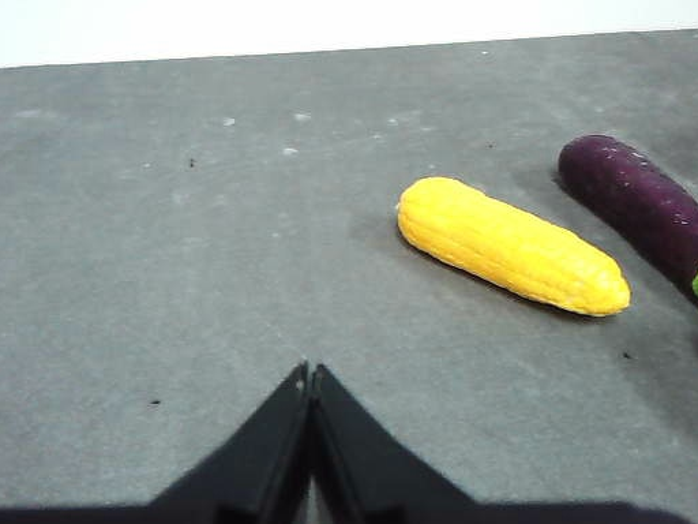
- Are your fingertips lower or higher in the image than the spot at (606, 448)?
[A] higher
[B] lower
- [A]
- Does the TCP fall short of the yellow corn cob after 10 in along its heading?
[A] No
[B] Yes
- [A]
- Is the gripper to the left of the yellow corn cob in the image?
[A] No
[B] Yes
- [B]
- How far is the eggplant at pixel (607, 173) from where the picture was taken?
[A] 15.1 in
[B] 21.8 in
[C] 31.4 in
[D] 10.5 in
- [A]
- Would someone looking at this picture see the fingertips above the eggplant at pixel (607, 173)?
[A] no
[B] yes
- [A]
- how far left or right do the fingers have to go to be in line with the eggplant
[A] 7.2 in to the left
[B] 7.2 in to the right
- [B]
